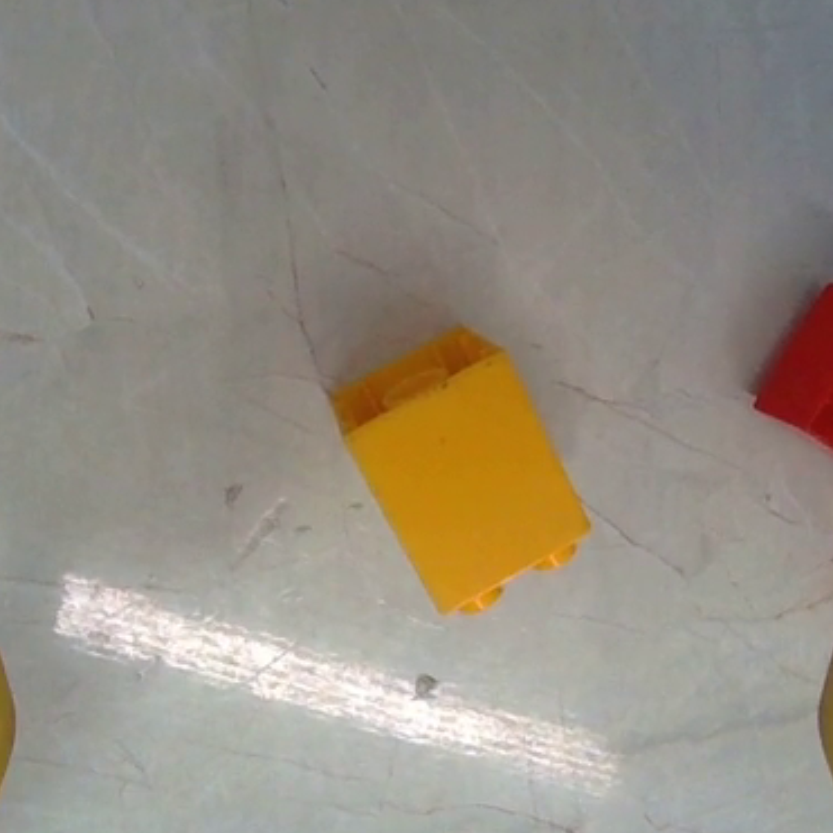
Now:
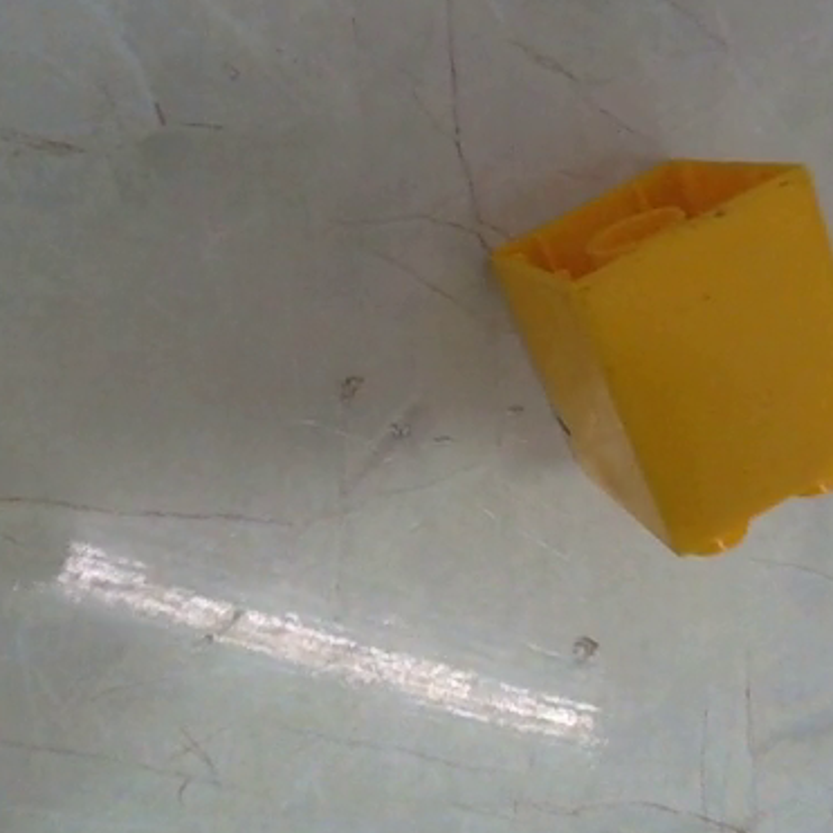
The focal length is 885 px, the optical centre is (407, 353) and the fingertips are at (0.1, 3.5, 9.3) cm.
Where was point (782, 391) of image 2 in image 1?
[503, 500]
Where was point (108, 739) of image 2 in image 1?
[66, 751]
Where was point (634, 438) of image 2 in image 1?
[399, 535]
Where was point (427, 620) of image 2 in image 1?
[300, 663]
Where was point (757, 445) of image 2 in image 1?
[489, 537]
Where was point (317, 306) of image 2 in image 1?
[206, 437]
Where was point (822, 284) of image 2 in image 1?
[528, 427]
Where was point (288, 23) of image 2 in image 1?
[177, 249]
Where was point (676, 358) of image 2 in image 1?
[422, 480]
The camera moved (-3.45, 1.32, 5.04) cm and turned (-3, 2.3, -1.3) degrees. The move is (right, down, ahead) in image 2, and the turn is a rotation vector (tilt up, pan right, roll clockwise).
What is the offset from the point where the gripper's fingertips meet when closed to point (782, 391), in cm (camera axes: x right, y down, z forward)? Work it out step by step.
In image 1: (503, 500)
Lens distortion: small
Without the rotation = (503, 500) rotated by (3, -2.3, 1.3) degrees = (464, 454)
Parallax in x = 464 - 782 = -318 px
Pixels from centre = 464 - 407 = 57 px
Depth = (focal length * move right - pixels from centre * move ahead) / parallax = (885 * (-3.45) - 57 * 5.04) / (-318) = (-3053.25 - 287.28) / (-318) = -3340.53 / (-318) = 10.5 cm
Right of the camera = (x - centre x) * depth / focal length = (782 - 407) * 10.5 / 885 = 4.4 cm
Down from the camera = (y - centre y) * depth / focal length = (391 - 353) * 10.5 / 885 = 0.5 cm
From the fingertips = (right, down, depth) - fingertips = (4.4, 0.5, 10.5) - (0.1, 3.5, 9.3) = (4.3, -3.0, 1.2) cm
Between the fingers? no
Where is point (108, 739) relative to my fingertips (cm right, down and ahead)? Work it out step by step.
In image 1: (66, 751)
Lens distortion: small
Without the rotation = (66, 751) rotated by (3, -2.3, 1.3) degrees = (24, 694)
Parallax in x = 24 - 108 = -84 px
Pixels from centre = 24 - 407 = -383 px
Depth = (focal length * move right - pixels from centre * move ahead) / parallax = (885 * (-3.45) - (-383) * 5.04) / (-84) = (-3053.25 - (-1930.32)) / (-84) = -1122.93 / (-84) = 13.4 cm
Right of the camera = (x - centre x) * depth / focal length = (108 - 407) * 13.4 / 885 = -4.5 cm
Down from the camera = (y - centre y) * depth / focal length = (739 - 353) * 13.4 / 885 = 5.8 cm
From the fingertips = (right, down, depth) - fingertips = (-4.5, 5.8, 13.4) - (0.1, 3.5, 9.3) = (-4.6, 2.3, 4.1) cm
Between the fingers? no
